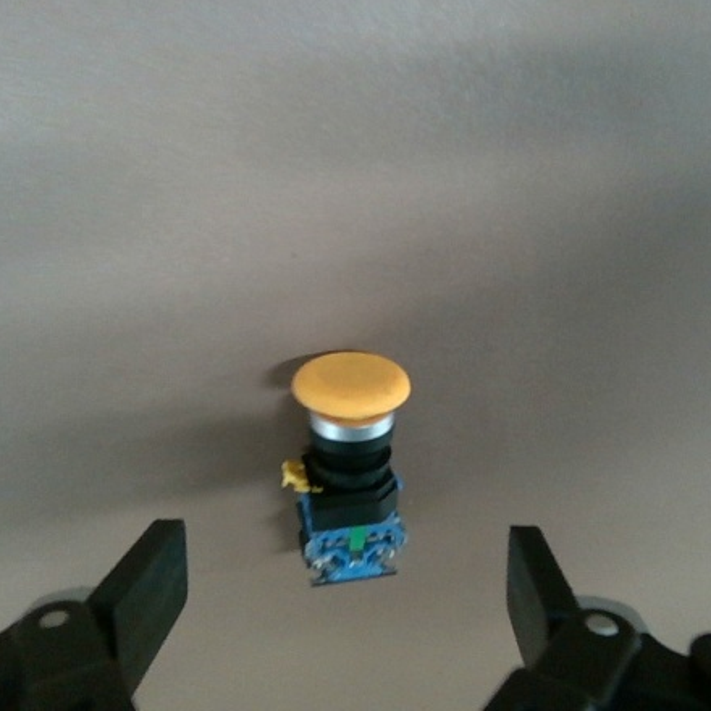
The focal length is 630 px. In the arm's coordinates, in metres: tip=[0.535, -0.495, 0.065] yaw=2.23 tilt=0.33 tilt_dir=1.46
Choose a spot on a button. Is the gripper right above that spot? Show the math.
Button: pixel (351, 453)
Where the gripper would land: (316, 463)
Error right in the picture ≈ 0.011 m
Error up in the picture ≈ 0.007 m
Picture right, in the arm's axes = (cos(yaw), sin(yaw)) = (cos(2.23), sin(2.23)) = (-0.612, 0.790)
Picture up, in the arm's axes = (-sin(yaw), cos(yaw)) = (-0.790, -0.612)
Move = error right * picture right + error up * picture up = 0.011 * (-0.612, 0.790) + 0.007 * (-0.790, -0.612) = (-0.012, 0.004) m
Goal = tip + move = (0.535, -0.495) + (-0.012, 0.004) = (0.523, -0.491) m
Length of the move = sqrt((-0.012)^2 + 0.004^2) = 0.013 m
Lined up (within 0.02 m)? 0.013 < 0.02, so yes
